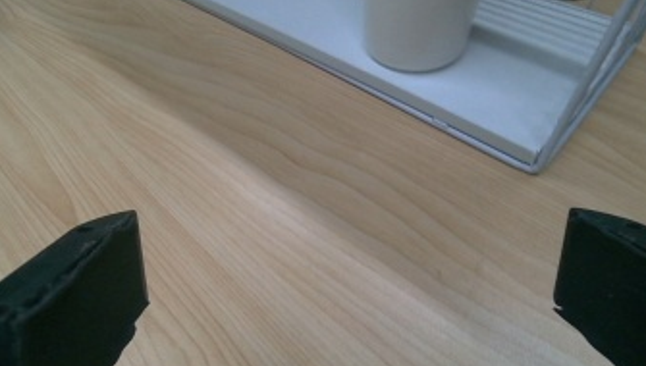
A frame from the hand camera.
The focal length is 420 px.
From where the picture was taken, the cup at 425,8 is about 22.3 centimetres away.
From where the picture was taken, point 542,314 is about 17.9 centimetres away.
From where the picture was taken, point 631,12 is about 16.1 centimetres away.
